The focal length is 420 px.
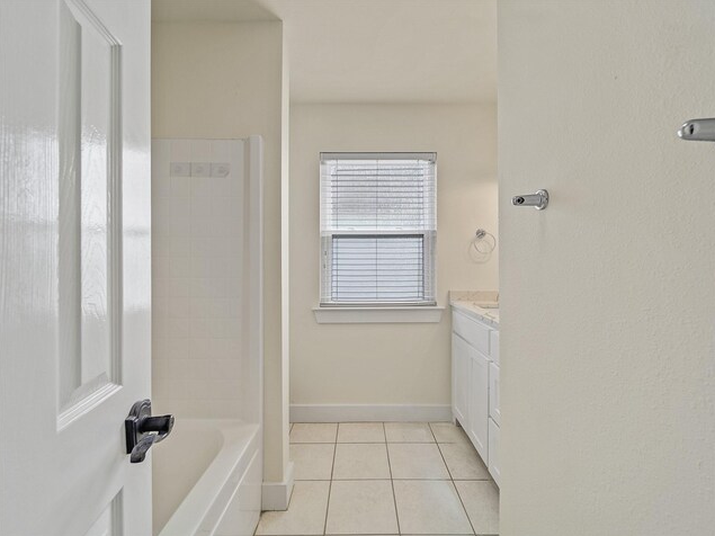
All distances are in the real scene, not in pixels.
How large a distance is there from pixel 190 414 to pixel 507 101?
6.27 ft

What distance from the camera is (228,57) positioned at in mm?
2084

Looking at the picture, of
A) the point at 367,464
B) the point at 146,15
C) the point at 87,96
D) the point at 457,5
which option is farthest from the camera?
the point at 367,464

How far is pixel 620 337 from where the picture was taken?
0.69 meters

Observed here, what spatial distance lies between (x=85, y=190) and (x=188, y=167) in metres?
1.58

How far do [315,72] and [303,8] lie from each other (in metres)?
0.66

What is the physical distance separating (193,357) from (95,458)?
1543 millimetres

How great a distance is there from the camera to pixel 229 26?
208 centimetres

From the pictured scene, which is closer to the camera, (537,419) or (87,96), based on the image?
(87,96)

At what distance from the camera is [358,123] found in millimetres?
3169

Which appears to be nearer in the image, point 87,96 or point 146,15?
point 87,96

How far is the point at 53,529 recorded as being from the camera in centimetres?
49

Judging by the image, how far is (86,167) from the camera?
22.8 inches

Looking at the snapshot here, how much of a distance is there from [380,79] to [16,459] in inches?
110

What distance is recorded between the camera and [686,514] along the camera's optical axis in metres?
0.56

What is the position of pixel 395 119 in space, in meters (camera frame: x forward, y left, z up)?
(3.17, -0.29, 1.13)

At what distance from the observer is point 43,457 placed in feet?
1.53

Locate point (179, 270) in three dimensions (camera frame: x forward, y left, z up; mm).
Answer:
(2042, 874, -14)

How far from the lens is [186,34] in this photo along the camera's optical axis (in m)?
2.09

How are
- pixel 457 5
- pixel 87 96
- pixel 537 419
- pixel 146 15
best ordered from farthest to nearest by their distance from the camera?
pixel 457 5
pixel 537 419
pixel 146 15
pixel 87 96

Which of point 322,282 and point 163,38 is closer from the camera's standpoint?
point 163,38

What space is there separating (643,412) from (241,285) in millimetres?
1744

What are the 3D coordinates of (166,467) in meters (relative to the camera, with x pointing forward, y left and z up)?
(1.91, 0.88, -0.92)
